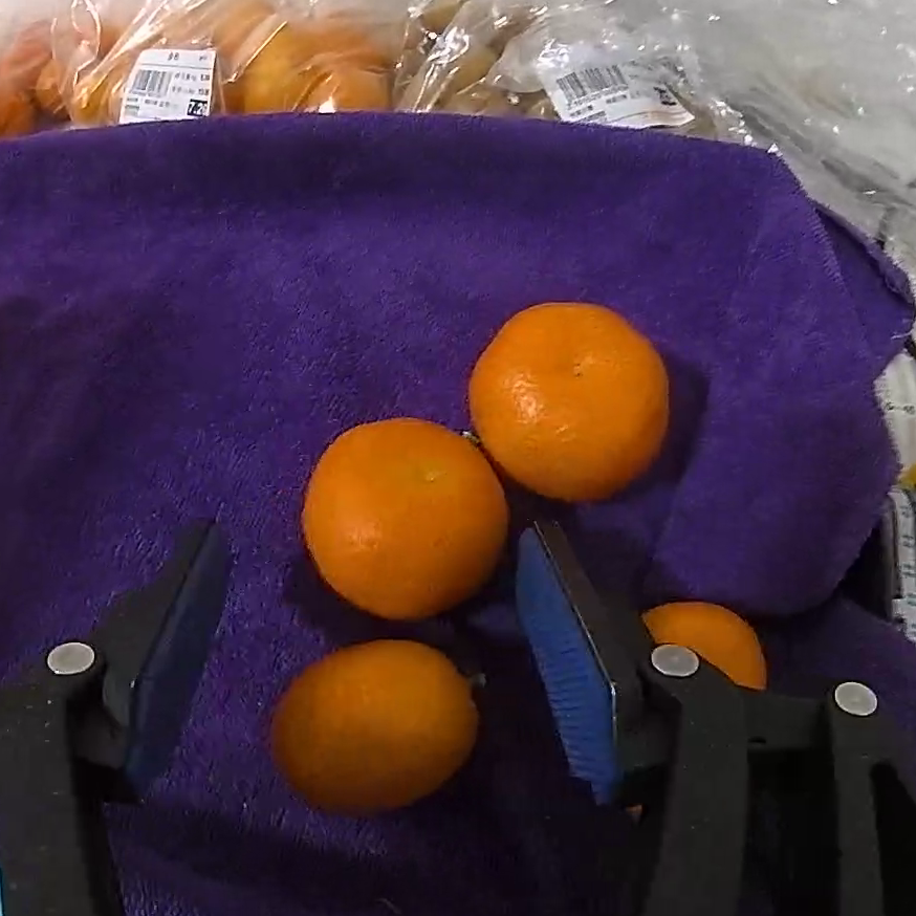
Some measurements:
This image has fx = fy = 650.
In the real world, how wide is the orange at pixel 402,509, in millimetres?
The orange at pixel 402,509: about 38 mm.

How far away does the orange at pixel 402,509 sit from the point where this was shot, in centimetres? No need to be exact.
11 cm or so.

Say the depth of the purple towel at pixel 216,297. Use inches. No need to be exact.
Close to 8 in.

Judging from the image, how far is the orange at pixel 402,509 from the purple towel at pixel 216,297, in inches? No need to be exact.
Somewhere around 4 in.

